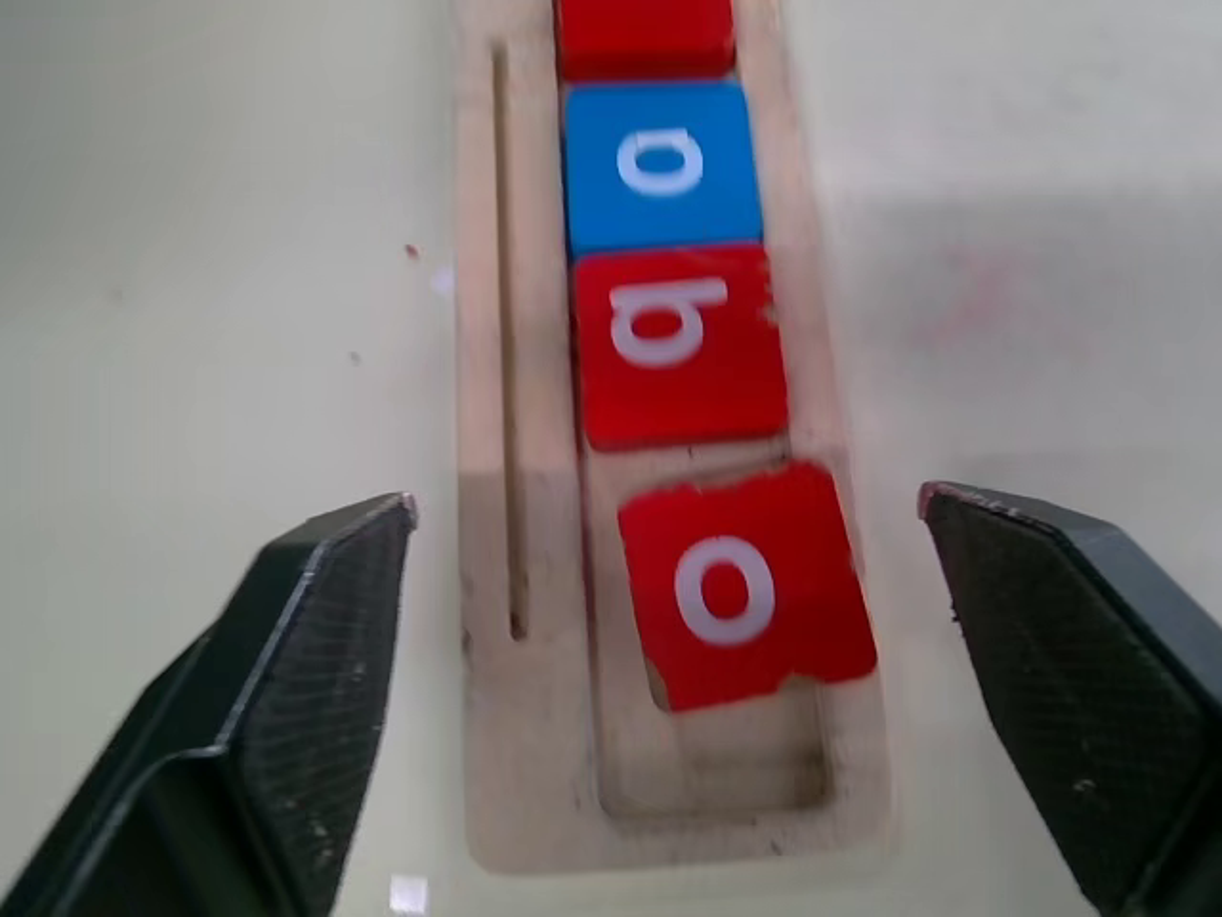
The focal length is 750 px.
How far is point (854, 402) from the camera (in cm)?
11.3
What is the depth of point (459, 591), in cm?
10.9
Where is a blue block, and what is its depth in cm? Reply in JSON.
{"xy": [659, 161], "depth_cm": 11.9}
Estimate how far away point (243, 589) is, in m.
0.069
